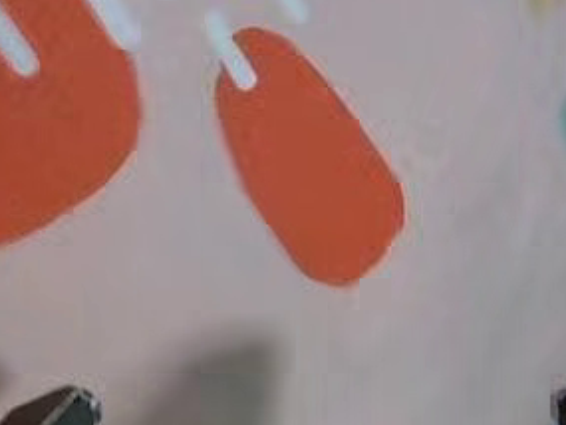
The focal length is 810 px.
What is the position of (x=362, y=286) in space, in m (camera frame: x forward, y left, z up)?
(0.176, -0.017, -0.016)

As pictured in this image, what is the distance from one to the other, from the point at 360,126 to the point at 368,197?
0.016 metres

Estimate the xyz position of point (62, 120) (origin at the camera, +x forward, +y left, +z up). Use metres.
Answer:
(0.141, 0.038, 0.016)

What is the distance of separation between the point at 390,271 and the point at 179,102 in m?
0.061

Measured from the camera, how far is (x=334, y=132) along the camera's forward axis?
177mm

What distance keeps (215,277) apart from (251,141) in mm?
29

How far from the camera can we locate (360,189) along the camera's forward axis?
0.583 ft

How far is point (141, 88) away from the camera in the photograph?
0.499ft

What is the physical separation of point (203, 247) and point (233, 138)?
0.077 feet

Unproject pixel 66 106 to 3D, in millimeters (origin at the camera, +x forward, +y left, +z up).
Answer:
(142, 38, 18)

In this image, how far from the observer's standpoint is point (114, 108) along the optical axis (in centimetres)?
14.8

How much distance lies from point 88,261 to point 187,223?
0.070ft

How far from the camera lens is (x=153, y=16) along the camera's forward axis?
0.156m

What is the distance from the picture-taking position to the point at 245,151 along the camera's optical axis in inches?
6.43

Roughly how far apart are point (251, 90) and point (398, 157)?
0.039m

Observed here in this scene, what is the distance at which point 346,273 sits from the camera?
17.3 centimetres

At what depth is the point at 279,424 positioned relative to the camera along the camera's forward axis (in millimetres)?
161

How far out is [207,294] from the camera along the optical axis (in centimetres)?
15.4
